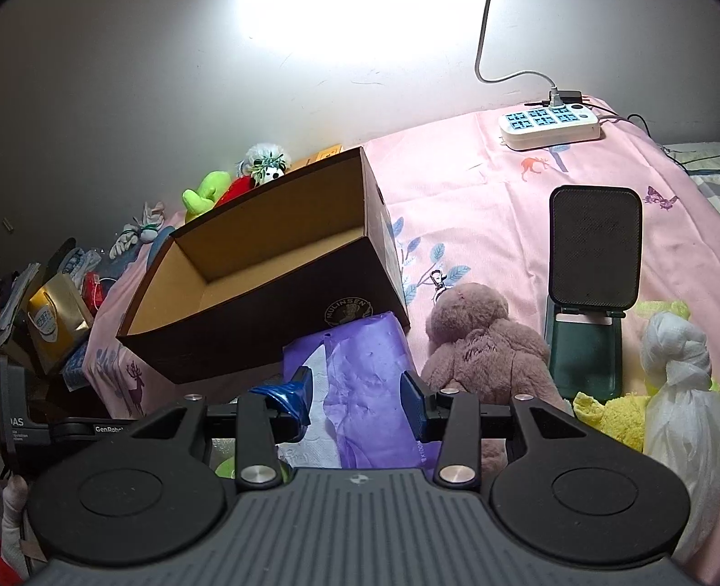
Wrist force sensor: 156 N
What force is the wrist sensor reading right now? 156 N
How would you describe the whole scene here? A black gripper reaches in from the bottom of the view over a surface covered with a pink patterned cloth, next to a plain grey wall. An open dark cardboard box, a shiny purple package, a fuzzy mauve plush toy and a dark folding stand lie on it. A white power strip sits towards the back, and more odds and ends are piled on the left.
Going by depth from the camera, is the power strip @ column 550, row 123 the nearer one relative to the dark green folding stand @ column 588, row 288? No.
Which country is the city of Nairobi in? Kenya
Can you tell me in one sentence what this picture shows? A robot's gripper is held over a pink cloth-covered surface cluttered with an open box, a purple package, plush toys, a folding stand and a power strip.
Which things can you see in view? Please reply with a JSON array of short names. ["black gripper", "open cardboard box", "purple package", "mauve plush toy", "dark folding stand", "white power strip", "pink patterned cloth", "yellow fuzzy item", "white plastic bag", "bright green plush toy", "metal clasp", "grey wall"]
